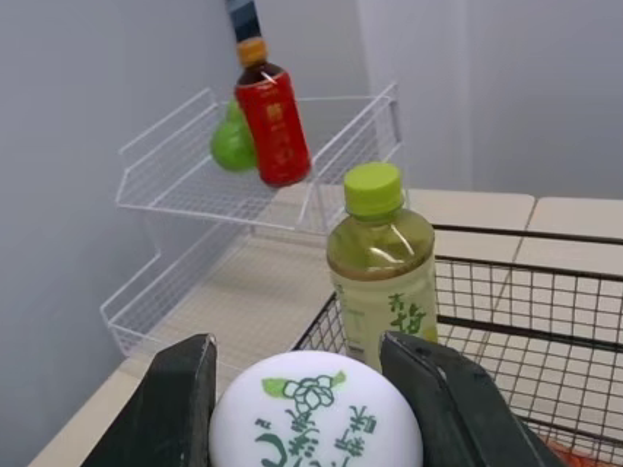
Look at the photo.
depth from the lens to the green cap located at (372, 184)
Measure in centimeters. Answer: Approximately 29.4 cm.
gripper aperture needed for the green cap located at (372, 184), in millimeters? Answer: Best guess: 29 mm.
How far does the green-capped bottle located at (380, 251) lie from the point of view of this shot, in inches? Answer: The camera is 12.1 in from the green-capped bottle located at (380, 251).
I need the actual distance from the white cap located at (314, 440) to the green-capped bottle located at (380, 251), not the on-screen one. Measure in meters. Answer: Around 0.243 m.
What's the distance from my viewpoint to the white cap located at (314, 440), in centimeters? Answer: It's 7.6 cm away.
